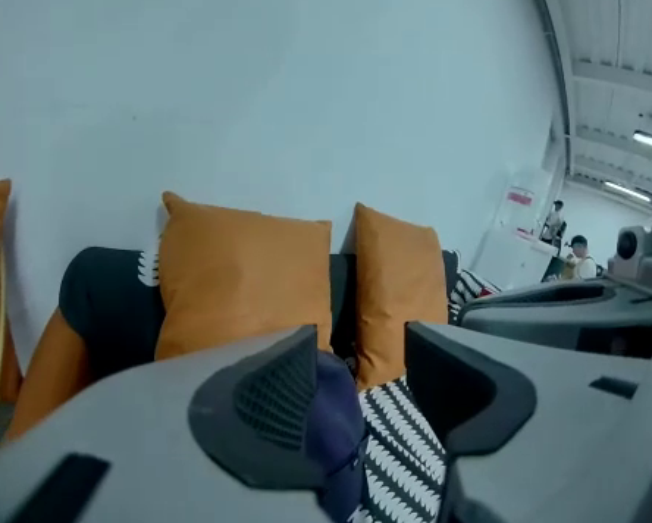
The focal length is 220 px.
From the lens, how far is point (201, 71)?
323mm

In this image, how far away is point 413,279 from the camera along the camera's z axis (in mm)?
676

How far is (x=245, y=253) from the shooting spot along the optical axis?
39.6 centimetres

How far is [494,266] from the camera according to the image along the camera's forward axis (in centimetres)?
136.4

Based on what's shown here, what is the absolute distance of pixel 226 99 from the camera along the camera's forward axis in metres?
0.38

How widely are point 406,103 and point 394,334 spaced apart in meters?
0.73

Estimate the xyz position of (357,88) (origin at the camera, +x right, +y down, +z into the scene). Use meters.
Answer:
(0.076, -0.473, 0.491)

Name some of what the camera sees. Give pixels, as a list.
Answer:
- backpack (329, 415)

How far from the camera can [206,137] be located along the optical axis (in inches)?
15.85

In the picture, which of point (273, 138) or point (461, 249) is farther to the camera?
point (461, 249)

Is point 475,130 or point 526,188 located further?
point 526,188

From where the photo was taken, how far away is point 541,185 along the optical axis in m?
1.03

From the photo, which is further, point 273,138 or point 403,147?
point 403,147

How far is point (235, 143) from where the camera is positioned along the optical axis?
440 mm

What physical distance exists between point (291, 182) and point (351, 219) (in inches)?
9.70

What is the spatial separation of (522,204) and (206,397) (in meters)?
1.79

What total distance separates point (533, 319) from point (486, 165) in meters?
1.35

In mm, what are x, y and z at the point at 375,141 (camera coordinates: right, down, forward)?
(147, -368, 606)
